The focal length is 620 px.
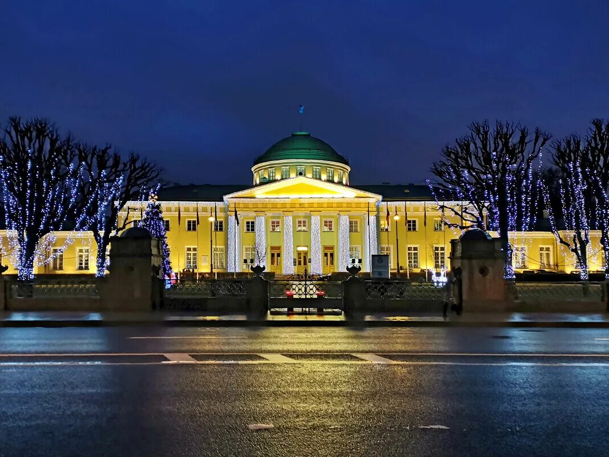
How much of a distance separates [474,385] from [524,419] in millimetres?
1796

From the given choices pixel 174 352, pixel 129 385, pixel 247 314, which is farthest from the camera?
pixel 247 314

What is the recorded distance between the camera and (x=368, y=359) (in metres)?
10.8

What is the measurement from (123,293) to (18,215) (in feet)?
81.0

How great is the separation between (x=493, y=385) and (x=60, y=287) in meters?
19.3

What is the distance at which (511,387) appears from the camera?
8.25m

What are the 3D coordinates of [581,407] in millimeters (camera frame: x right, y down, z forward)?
(3131, 2025, 7038)

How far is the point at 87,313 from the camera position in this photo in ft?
70.7

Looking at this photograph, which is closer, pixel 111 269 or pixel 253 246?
pixel 111 269

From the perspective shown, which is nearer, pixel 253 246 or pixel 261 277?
pixel 261 277

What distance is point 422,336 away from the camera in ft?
50.3

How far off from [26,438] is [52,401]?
4.97 feet

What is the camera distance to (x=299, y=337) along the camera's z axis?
1472 centimetres

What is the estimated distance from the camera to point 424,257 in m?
79.6

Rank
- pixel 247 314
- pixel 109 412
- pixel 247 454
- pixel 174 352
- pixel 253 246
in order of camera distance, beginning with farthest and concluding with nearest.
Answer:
pixel 253 246, pixel 247 314, pixel 174 352, pixel 109 412, pixel 247 454

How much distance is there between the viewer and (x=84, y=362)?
1020 cm

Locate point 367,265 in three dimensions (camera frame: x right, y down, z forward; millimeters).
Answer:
(7611, 4468, 75297)

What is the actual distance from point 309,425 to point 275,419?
0.41 metres

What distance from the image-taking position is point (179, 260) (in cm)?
7772

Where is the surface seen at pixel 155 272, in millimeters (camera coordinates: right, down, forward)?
(-5617, 1647, 23357)

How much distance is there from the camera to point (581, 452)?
541cm

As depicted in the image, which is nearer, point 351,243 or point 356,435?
point 356,435

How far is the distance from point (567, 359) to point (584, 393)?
336cm
